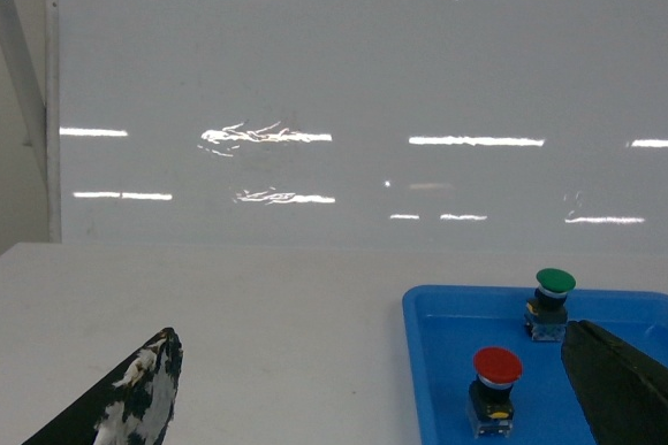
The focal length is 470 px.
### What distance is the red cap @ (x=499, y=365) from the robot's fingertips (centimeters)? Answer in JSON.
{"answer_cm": 31.4}

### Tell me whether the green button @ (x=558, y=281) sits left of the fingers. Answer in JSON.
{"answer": false}

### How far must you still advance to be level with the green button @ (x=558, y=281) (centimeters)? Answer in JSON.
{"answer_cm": 31.7}

